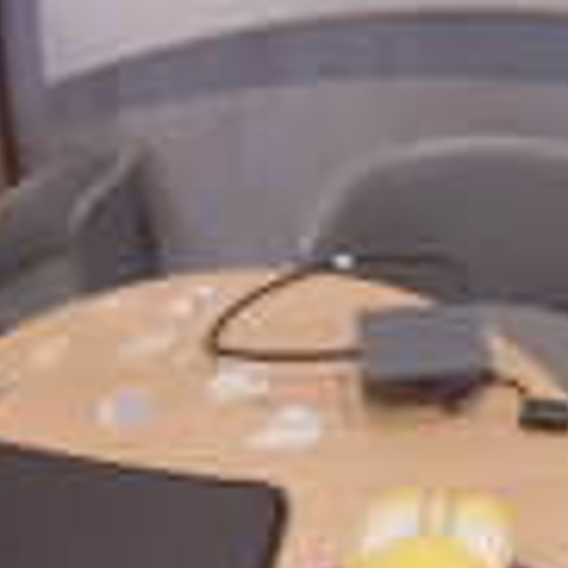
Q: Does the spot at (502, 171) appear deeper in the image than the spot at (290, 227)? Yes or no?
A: No.
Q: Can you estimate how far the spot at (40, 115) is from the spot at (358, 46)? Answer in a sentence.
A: The estimated distance from the spot at (40, 115) to the spot at (358, 46) is 1.25 metres.
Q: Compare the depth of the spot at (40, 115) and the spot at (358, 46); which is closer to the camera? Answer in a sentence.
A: Looking at the spot at (40, 115) and the spot at (358, 46), the camera sits closer to the spot at (358, 46).
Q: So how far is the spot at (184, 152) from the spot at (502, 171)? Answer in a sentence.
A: The 3D distance between the spot at (184, 152) and the spot at (502, 171) comes to 0.97 metres.
